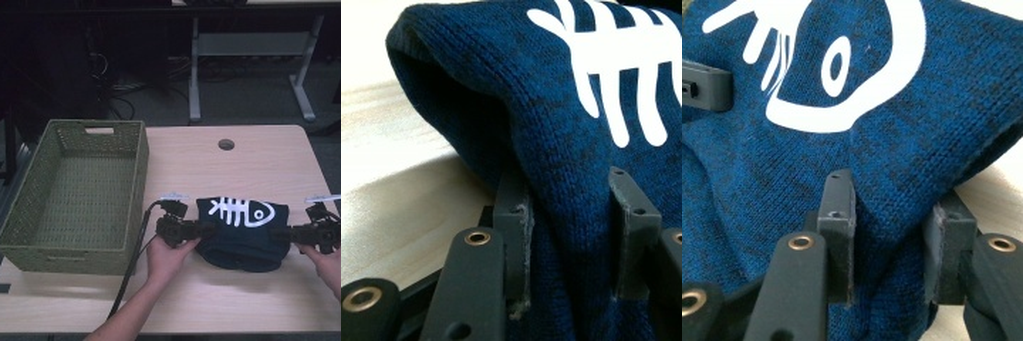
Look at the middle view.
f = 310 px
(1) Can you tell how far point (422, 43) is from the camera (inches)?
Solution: around 3.3in
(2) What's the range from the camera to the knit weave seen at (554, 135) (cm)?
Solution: around 7.7cm
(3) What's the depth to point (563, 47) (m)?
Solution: around 0.090m
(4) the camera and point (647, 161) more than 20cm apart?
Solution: nope
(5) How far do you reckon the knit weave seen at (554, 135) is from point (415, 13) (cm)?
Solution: around 4.6cm
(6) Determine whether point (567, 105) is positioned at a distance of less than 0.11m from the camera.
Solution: yep
